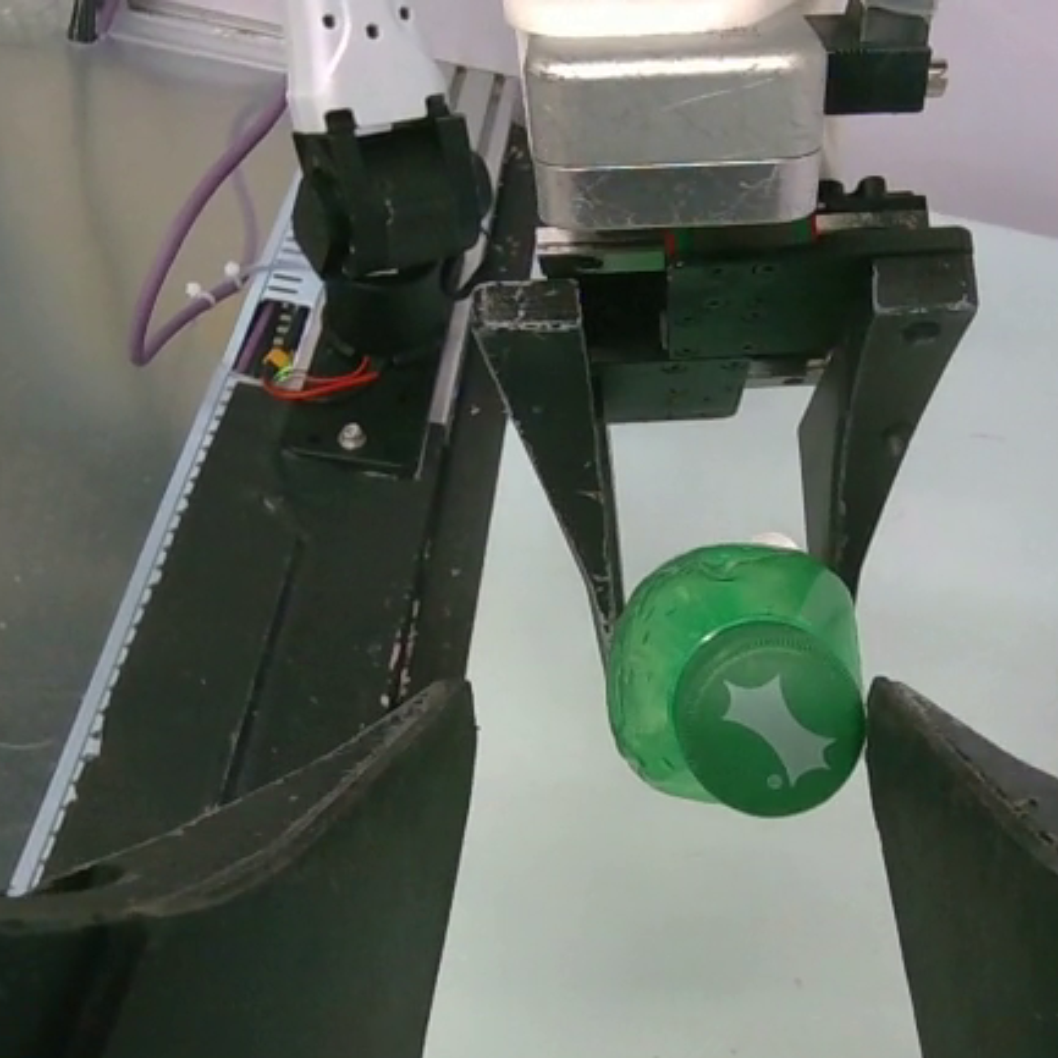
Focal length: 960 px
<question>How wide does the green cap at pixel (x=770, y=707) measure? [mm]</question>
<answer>31 mm</answer>
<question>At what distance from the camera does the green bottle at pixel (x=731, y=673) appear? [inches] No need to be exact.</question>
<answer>6 in</answer>
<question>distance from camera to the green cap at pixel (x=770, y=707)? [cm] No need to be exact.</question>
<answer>15 cm</answer>
